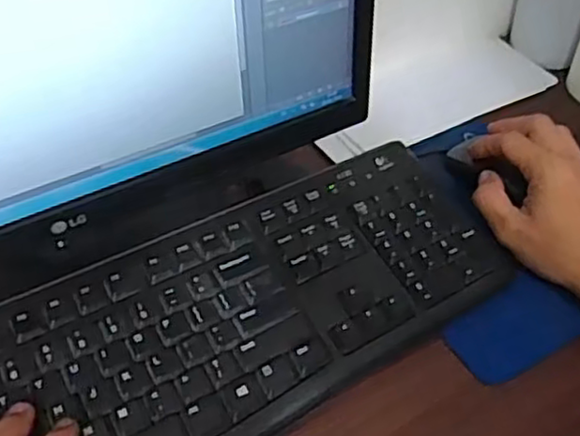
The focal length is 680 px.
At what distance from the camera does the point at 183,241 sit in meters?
0.479

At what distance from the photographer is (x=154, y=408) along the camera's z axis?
0.412 meters

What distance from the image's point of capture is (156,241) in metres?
0.477

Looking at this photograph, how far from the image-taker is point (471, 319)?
0.468 meters

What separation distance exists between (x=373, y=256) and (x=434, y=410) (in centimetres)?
10.8

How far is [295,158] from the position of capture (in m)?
0.577

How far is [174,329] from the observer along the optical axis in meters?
0.441

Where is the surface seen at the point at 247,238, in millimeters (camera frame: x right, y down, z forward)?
(-28, 12, 486)

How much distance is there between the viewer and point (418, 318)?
1.505ft

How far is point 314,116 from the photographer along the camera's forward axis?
0.491 metres

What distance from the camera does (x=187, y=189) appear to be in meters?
0.544

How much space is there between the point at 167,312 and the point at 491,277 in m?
0.222

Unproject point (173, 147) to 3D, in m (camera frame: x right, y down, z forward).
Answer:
(-0.070, -0.044, 0.426)

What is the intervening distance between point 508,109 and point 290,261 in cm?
31.7

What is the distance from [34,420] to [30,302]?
3.38 inches

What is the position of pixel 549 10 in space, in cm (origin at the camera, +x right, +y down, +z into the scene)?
(26.2, -20.8, 64.8)
